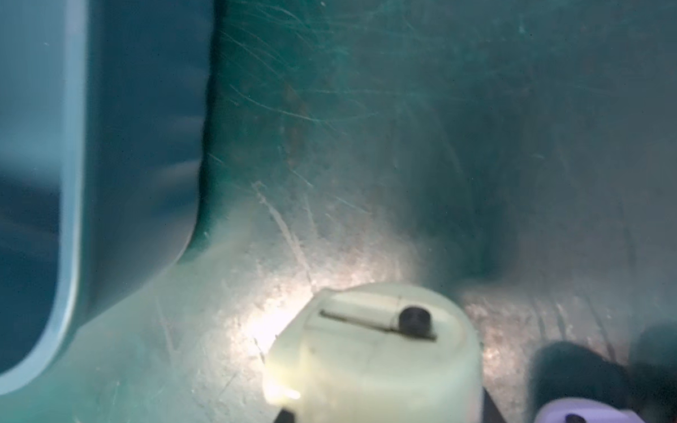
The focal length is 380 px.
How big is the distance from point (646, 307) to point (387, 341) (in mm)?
108

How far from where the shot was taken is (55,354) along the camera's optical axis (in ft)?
0.383

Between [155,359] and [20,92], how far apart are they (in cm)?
12.9

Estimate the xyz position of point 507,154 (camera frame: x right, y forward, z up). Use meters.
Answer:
(0.059, 0.127, 0.019)

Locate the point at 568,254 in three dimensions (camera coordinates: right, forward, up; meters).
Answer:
(0.081, 0.126, -0.014)

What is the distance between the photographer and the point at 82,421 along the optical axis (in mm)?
212

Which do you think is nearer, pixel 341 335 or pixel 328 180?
pixel 341 335

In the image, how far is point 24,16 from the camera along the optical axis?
7.04 inches

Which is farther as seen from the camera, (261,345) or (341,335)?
(261,345)

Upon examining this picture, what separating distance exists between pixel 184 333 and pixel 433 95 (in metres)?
0.146

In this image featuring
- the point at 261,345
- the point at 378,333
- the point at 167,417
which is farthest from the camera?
the point at 167,417

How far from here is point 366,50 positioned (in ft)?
0.447

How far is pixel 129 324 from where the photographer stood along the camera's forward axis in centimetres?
19.1

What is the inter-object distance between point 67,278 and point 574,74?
15.8 cm

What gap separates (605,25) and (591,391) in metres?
0.118

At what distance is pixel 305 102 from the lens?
146mm

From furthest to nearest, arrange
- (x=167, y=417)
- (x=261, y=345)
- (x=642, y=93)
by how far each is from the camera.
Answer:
(x=167, y=417), (x=261, y=345), (x=642, y=93)

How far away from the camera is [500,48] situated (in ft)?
0.401

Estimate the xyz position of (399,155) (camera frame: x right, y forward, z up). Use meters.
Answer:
(0.023, 0.139, 0.019)

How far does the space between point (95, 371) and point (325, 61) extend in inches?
7.12

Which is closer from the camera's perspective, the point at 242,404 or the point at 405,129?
the point at 405,129

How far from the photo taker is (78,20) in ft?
0.301

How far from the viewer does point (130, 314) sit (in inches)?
7.47
